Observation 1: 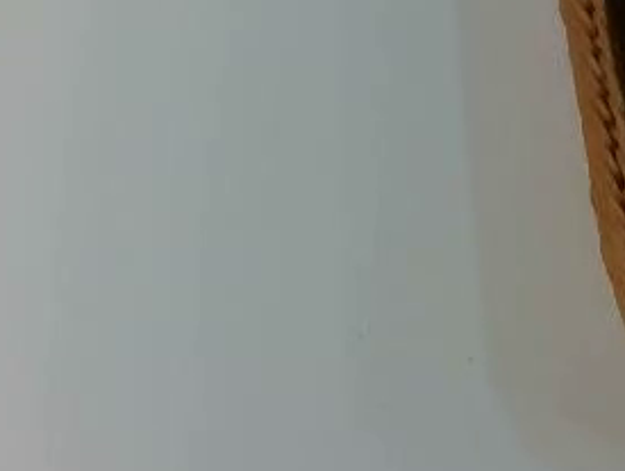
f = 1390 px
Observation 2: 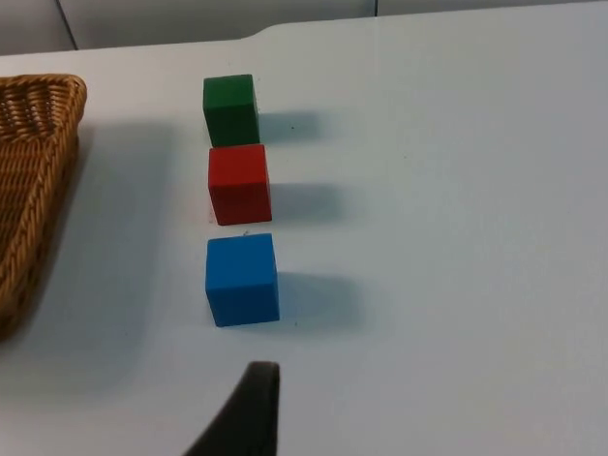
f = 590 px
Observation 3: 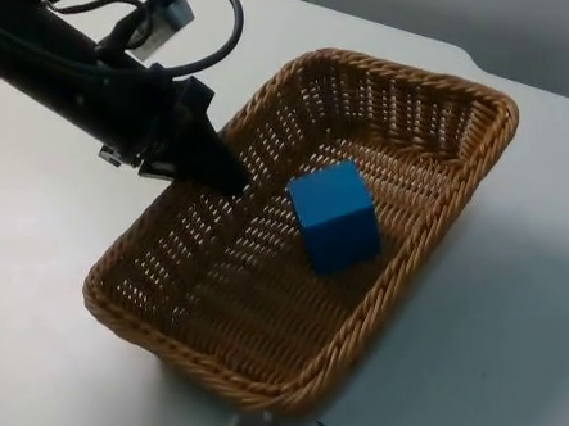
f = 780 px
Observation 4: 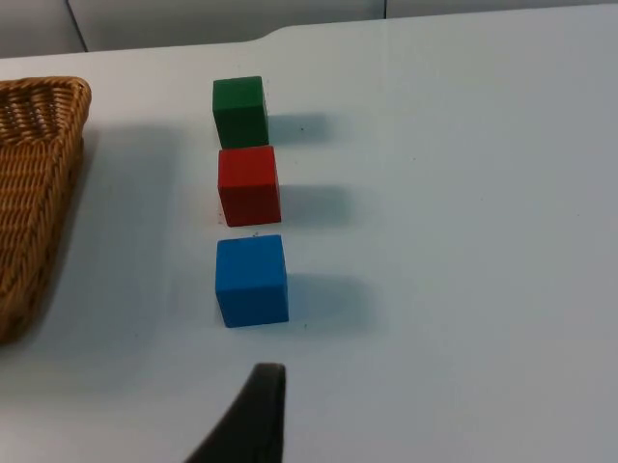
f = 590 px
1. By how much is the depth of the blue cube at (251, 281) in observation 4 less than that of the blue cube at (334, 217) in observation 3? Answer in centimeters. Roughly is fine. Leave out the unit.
13
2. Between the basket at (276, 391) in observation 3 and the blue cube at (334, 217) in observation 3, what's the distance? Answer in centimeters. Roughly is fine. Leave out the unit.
15
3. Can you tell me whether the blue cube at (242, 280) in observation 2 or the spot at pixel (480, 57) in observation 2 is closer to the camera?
blue cube at (242, 280) in observation 2
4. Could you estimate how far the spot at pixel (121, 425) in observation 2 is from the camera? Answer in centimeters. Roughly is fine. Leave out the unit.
40
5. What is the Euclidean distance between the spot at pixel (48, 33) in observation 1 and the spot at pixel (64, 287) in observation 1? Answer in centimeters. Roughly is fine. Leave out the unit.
14
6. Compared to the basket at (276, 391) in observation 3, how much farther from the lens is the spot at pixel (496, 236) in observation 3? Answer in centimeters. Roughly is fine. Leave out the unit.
17
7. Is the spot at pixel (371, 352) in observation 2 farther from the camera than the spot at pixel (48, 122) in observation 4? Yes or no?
no
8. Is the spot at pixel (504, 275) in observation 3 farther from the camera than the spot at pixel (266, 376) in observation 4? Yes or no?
yes
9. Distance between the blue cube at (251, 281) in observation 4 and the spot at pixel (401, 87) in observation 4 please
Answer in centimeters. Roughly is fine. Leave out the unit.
32
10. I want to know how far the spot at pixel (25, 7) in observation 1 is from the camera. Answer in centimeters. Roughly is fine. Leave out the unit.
61
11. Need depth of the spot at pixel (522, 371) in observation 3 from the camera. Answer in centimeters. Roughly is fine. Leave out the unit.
51
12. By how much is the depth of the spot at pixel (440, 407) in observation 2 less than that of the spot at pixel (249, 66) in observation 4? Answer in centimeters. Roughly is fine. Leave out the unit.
26
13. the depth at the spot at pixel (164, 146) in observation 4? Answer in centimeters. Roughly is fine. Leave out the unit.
58
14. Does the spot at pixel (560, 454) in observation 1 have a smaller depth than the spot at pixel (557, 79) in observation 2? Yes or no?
yes
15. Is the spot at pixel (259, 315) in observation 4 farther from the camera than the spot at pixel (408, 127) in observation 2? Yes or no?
no
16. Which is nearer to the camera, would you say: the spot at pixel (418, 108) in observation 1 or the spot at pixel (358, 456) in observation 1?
spot at pixel (358, 456) in observation 1
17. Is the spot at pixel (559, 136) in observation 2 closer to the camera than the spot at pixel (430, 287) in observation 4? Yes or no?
no
